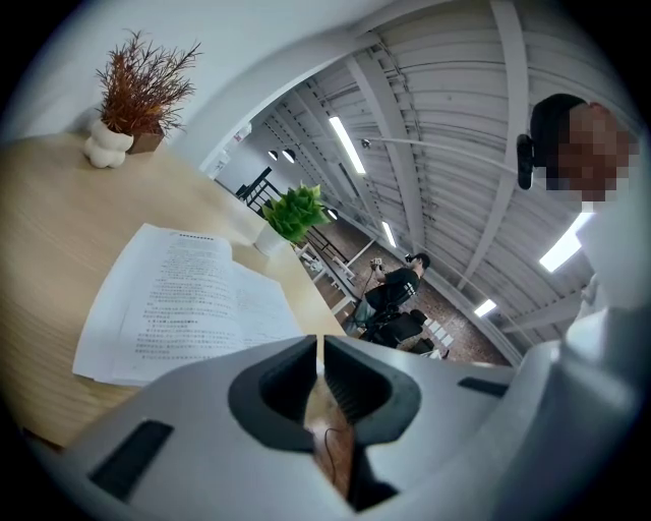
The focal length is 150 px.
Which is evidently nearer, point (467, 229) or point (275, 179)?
point (467, 229)

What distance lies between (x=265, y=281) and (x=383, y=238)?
4536 mm

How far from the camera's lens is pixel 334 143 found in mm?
3136

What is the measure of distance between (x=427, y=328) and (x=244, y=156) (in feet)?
24.455

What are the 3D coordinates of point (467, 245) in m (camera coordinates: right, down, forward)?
(2.795, -0.259, 2.409)

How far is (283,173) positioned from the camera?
4705mm

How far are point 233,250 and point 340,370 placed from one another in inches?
15.80

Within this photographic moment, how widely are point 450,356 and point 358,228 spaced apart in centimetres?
451.3

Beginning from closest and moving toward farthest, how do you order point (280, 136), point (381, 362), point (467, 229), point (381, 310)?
1. point (381, 362)
2. point (381, 310)
3. point (467, 229)
4. point (280, 136)

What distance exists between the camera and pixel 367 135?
2388 millimetres

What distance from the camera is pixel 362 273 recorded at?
439.5 centimetres

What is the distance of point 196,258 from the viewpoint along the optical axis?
19.1 cm

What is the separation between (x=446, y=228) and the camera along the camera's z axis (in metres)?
2.652

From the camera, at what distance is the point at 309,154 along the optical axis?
14.524 ft

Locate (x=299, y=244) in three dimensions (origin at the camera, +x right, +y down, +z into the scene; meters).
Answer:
(-0.784, -0.421, 4.520)

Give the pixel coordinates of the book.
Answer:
(177, 304)

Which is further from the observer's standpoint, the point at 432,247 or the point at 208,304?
the point at 432,247

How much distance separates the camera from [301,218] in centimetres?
49.9
